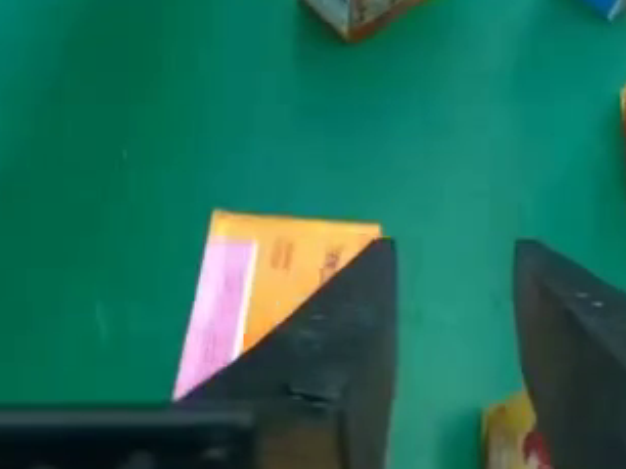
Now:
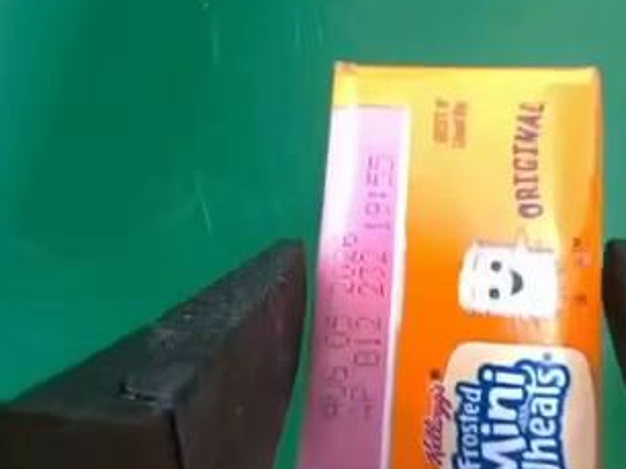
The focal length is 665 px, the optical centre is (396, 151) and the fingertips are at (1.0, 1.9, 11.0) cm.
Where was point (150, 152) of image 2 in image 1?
[60, 273]
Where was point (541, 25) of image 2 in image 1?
[397, 195]
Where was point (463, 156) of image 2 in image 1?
[293, 281]
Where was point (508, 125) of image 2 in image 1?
[319, 258]
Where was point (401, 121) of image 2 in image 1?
[251, 253]
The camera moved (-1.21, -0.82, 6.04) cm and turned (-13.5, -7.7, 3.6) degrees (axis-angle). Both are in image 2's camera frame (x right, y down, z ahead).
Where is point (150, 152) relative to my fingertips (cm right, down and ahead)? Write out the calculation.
Match in image 1: (60, 273)
Lens distortion: small
Without the rotation = (60, 273) rotated by (13.5, 7.7, -3.6) degrees = (173, 129)
Shift in x = 173 − 150 = 23 px
Pixels from centre = 173 − 396 = -223 px
Depth = (focal length × move right − pixels from centre × move ahead) / shift = (665 × (-1.21) − (-223) × 6.04) / 23 = (-804.65 − (-1346.92)) / 23 = 542.27 / 23 = 23.6 cm
Right of the camera = (x − centre x) × depth / focal length = (150 − 396) × 23.6 / 665 = -8.7 cm
Down from the camera = (y − centre y) × depth / focal length = (152 − 151) × 23.6 / 665 = 0.0 cm
From the fingertips = (right, down, depth) − fingertips = (-8.7, 0.0, 23.6) − (1.0, 1.9, 11.0) = (-9.7, -1.9, 12.6) cm
Would the fingertips close on that exact spot? no
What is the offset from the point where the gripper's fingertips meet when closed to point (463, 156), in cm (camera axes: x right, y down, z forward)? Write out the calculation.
Match in image 1: (293, 281)
Lens distortion: small
Without the rotation = (293, 281) rotated by (13.5, 7.7, -3.6) degrees = (388, 125)
Shift in x = 388 − 463 = -75 px
Pixels from centre = 388 − 396 = -8 px
Depth = (focal length × move right − pixels from centre × move ahead) / shift = (665 × (-1.21) − (-8) × 6.04) / (-75) = (-804.65 − (-48.32)) / (-75) = -756.33 / (-75) = 10.1 cm
Right of the camera = (x − centre x) × depth / focal length = (463 − 396) × 10.1 / 665 = 1.0 cm
Down from the camera = (y − centre y) × depth / focal length = (156 − 151) × 10.1 / 665 = 0.1 cm
From the fingertips = (right, down, depth) − fingertips = (1.0, 0.1, 10.1) − (1.0, 1.9, 11.0) = (0.0, -1.8, -0.9) cm
Would the fingertips close on that exact spot? no
